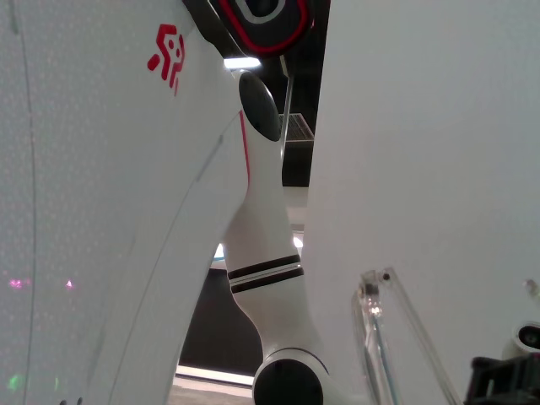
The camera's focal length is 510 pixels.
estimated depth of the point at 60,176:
170 millimetres
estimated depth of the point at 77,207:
180 millimetres
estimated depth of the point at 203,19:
230 millimetres
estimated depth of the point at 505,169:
644 millimetres
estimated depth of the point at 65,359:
187 millimetres
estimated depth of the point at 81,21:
167 millimetres
